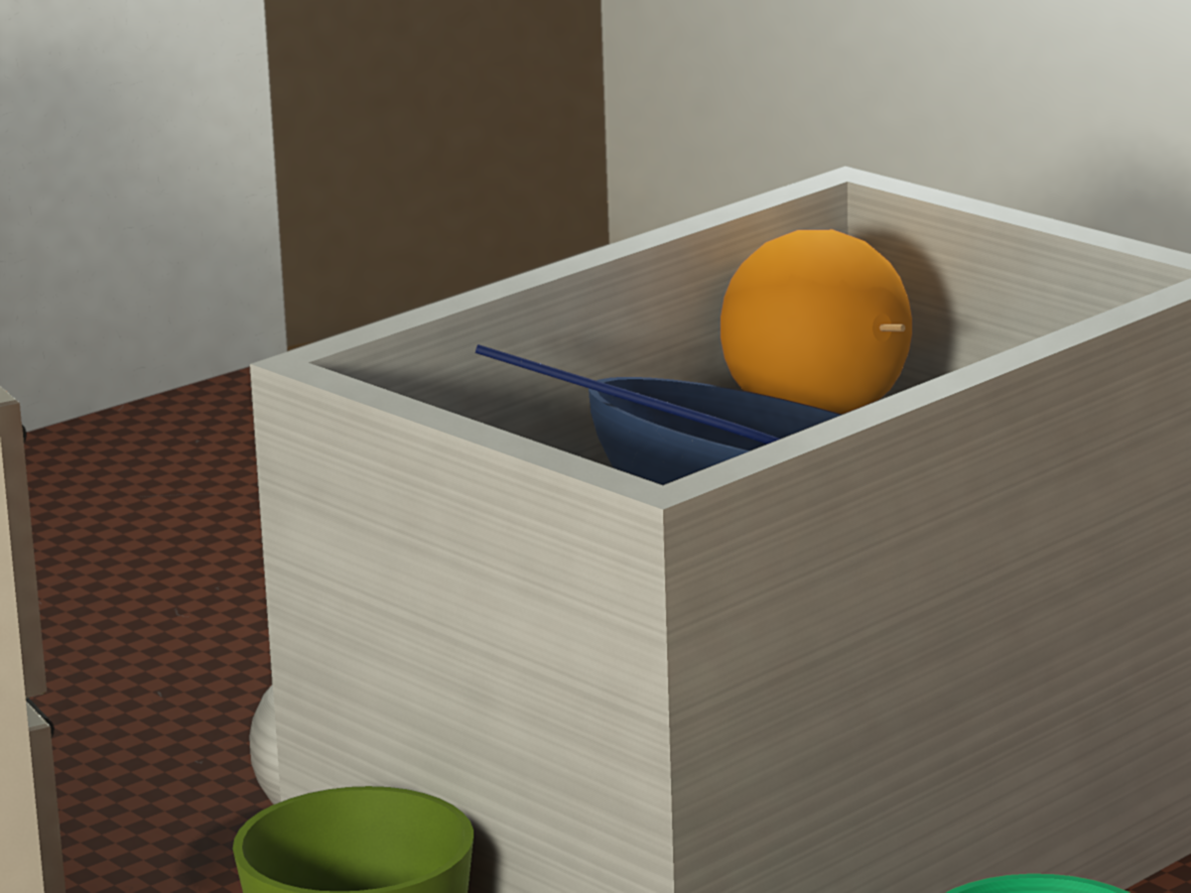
Question: Work out how far the point at (405, 61) is from the point at (343, 391).
[1] 8.8 feet [2] 6.1 feet
Answer: 1

Question: Work out how far the point at (568, 767) is from the point at (940, 854).
[1] 0.2 feet [2] 0.3 feet [3] 0.1 feet [4] 0.5 feet
Answer: 4

Question: Work out how far the point at (133, 290) is from the point at (745, 864).
[1] 2.4 feet [2] 4.9 feet
Answer: 1

